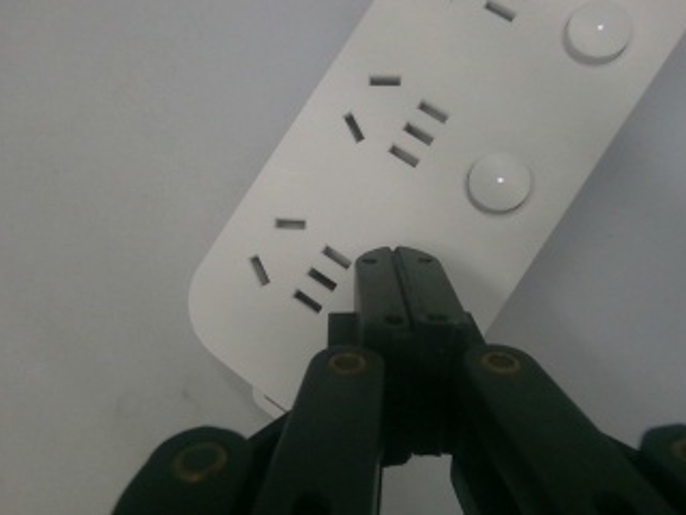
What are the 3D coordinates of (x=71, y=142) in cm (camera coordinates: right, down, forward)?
(-9.3, -3.9, 15.8)

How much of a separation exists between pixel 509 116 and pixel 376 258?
48mm

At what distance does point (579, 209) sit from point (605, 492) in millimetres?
105

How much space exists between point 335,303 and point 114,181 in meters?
0.09

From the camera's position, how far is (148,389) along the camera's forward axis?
0.485 feet

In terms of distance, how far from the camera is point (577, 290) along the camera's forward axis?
0.13m

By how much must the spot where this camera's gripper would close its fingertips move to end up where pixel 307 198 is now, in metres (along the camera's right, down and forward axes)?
(-0.017, -0.021, 0.002)

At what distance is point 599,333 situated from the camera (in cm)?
13.2

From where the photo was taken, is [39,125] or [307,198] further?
[39,125]

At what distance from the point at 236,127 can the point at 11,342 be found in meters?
0.10

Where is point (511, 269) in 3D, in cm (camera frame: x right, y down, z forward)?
(3.9, 0.3, 10.7)

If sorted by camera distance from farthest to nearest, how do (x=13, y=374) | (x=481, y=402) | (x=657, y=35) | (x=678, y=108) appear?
(x=13, y=374) > (x=678, y=108) > (x=657, y=35) > (x=481, y=402)

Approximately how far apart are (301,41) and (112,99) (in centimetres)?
6.7

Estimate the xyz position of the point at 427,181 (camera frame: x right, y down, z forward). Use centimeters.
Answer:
(2.0, -1.8, 11.1)

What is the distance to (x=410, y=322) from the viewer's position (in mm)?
73

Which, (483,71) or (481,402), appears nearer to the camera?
(481,402)

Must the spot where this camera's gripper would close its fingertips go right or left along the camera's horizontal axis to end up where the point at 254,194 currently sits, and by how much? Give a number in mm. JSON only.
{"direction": "left", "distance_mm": 31}

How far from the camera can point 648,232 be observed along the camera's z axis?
0.13 meters

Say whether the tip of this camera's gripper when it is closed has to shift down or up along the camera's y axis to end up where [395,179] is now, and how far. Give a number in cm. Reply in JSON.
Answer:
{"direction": "up", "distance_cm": 2.5}

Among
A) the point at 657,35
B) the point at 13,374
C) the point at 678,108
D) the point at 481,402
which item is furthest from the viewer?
the point at 13,374

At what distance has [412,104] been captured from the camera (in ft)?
0.37

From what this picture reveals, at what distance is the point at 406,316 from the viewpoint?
0.07m

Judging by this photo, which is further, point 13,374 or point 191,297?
point 13,374

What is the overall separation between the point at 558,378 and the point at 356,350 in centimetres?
8.7

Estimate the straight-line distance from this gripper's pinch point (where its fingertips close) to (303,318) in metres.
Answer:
0.02

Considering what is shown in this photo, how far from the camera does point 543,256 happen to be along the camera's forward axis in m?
0.14

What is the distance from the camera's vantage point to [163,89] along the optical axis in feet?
0.51
